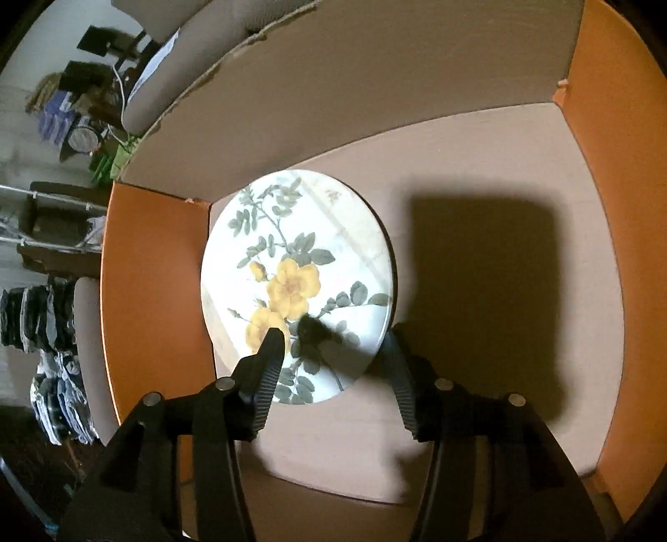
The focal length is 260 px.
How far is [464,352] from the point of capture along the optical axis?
0.108 m

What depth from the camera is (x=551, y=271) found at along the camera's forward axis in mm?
91

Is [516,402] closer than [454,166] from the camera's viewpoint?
Yes

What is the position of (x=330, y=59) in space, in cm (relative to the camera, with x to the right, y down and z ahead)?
(0.0, -8.9, 8.3)

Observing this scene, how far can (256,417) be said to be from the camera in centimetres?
7.4

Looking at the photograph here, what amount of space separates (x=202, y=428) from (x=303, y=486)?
0.476 feet

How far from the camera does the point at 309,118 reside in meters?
0.120

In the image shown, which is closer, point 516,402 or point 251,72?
point 516,402

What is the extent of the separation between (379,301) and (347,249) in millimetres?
31

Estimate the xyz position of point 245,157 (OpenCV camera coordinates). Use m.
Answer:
(-0.054, -0.070, 0.145)

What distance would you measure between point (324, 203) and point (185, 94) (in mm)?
95

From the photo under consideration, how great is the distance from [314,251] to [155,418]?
10.8 centimetres

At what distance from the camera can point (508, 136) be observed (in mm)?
102

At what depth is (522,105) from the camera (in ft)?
0.316

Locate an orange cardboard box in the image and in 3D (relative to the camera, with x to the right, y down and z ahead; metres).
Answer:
(159,292), at (-0.108, 0.015, 0.136)

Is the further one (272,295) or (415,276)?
(272,295)

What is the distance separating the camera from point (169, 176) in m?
0.145

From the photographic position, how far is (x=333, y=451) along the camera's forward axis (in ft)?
0.438
